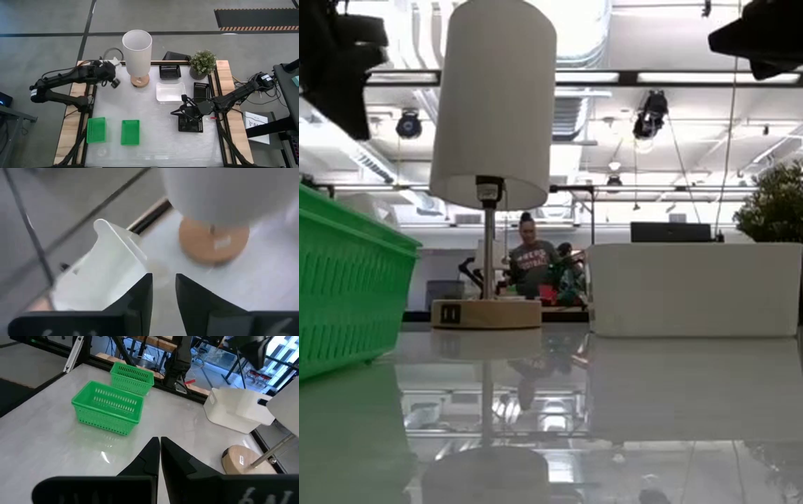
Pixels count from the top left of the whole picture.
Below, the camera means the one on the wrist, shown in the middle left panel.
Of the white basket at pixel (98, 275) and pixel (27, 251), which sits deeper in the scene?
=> pixel (27, 251)
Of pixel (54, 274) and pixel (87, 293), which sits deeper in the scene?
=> pixel (54, 274)
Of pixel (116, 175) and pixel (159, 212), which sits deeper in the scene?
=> pixel (116, 175)
